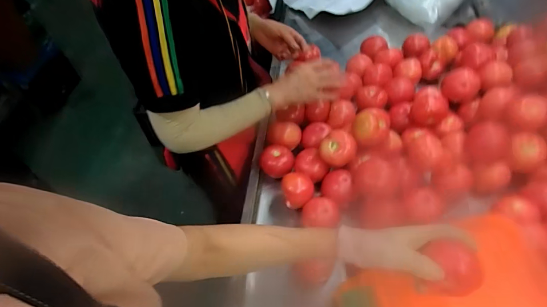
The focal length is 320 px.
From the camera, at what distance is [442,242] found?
15.07 inches

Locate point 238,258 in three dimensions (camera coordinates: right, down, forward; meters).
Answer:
(-0.048, 0.143, 0.444)

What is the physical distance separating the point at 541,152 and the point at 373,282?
0.397 m

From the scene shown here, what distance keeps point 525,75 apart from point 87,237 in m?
0.848

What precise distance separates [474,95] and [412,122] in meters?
0.146

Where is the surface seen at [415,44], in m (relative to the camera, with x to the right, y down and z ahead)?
(0.390, -0.299, 0.889)

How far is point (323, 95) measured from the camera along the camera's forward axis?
2.164 ft

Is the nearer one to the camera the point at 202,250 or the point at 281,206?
the point at 202,250

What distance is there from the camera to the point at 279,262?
0.454 metres

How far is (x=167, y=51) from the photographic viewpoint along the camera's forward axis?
477mm

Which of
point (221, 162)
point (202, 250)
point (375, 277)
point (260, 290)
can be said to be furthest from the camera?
point (221, 162)

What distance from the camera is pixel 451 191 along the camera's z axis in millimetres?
624

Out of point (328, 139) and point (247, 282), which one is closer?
point (247, 282)

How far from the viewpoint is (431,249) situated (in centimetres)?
38.2

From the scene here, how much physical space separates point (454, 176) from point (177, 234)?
0.521m

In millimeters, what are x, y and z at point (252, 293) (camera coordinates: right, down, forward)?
(-37, 248, 578)

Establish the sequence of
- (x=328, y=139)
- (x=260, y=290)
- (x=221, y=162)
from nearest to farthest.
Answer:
(x=260, y=290)
(x=328, y=139)
(x=221, y=162)

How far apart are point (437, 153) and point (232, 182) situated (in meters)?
0.461

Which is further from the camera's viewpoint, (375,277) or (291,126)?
(291,126)

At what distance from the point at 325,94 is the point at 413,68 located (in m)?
0.312

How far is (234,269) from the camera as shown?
450mm

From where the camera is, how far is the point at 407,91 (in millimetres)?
775

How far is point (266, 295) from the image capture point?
57.4 cm
